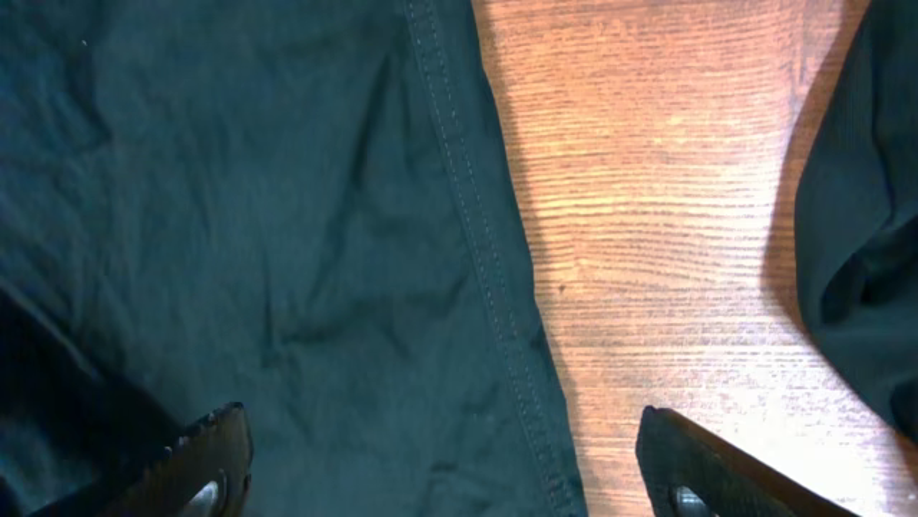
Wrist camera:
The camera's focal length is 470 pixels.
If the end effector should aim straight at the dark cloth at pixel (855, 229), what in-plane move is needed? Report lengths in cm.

Right by 13.6 cm; up by 1.5 cm

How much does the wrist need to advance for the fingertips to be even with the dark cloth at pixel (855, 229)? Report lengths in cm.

Approximately 7.6 cm

